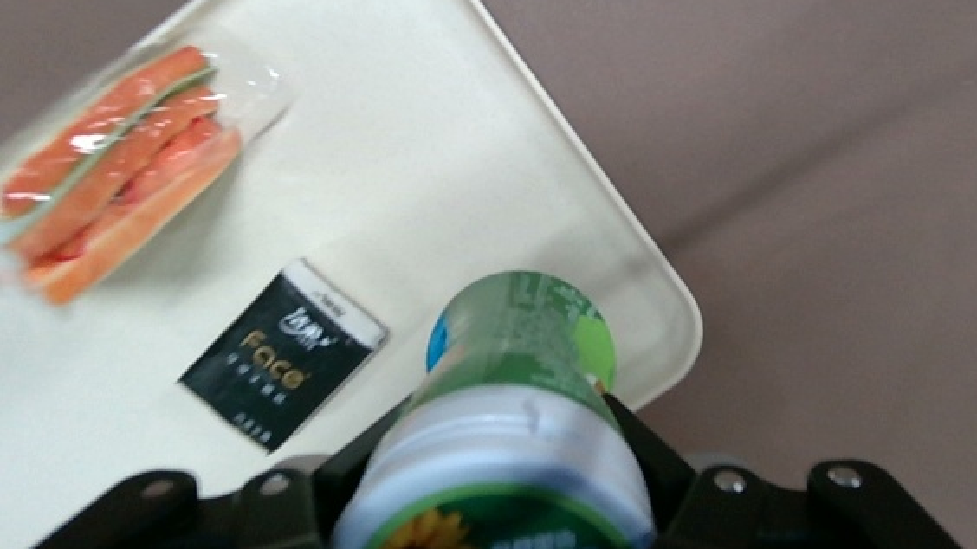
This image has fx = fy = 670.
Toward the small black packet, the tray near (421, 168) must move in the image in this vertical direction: down.
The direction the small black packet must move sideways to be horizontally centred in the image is right.
